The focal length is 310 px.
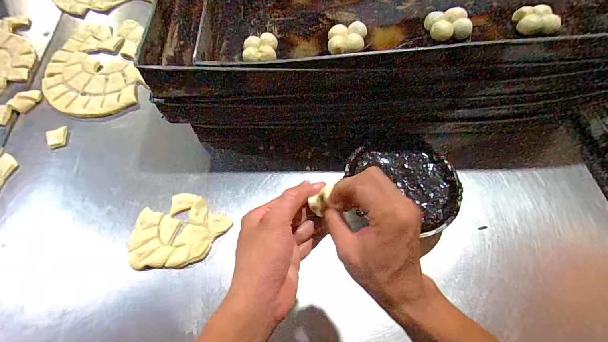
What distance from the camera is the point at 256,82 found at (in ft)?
2.016

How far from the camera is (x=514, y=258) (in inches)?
22.37

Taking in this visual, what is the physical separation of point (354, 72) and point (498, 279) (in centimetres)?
45.7

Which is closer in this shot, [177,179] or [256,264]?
[256,264]

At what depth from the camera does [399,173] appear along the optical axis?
593 mm

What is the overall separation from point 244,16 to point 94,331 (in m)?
0.625

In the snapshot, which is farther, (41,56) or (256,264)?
(41,56)

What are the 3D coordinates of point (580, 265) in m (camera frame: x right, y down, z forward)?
(0.499, 0.170, 0.562)

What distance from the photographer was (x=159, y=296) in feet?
1.750

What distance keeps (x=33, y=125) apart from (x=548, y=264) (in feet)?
3.534

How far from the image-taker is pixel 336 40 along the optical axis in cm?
54.3

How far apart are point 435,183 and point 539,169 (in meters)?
0.274

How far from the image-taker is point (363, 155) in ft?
1.946

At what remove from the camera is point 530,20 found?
1.707ft

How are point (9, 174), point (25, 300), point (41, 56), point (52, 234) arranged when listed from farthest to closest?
point (41, 56), point (9, 174), point (52, 234), point (25, 300)

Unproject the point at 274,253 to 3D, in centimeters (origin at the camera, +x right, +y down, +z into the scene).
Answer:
(-2.5, 6.9, 26.1)

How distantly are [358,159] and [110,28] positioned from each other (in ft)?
2.468

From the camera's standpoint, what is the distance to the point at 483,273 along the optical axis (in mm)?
558

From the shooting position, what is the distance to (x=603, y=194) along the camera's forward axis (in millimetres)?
633

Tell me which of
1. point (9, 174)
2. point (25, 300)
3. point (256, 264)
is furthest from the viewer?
point (9, 174)

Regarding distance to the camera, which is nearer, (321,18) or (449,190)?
(449,190)

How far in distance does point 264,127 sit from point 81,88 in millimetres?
458

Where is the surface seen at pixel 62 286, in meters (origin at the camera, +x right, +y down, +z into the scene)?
(-0.408, 0.195, 0.527)
